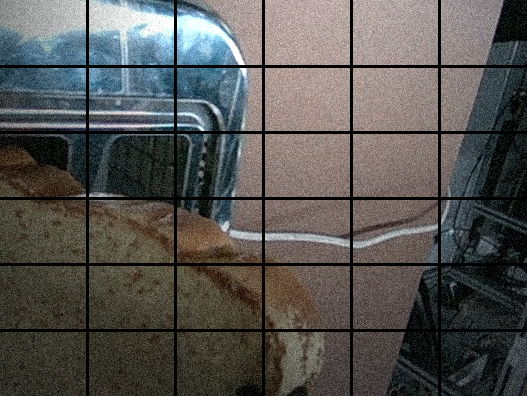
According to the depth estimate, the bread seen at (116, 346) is 178 mm from the camera.
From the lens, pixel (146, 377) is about 172 mm away.
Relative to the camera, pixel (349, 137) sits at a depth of 597 mm.
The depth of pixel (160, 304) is 165 mm.
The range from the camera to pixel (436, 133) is 698 mm.
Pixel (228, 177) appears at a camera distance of 265 mm.
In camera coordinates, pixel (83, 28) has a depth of 200 mm.
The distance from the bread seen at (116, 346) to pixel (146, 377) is 14 mm.
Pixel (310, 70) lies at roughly 528 mm from the camera.
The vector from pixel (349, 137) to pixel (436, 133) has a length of 158 mm.
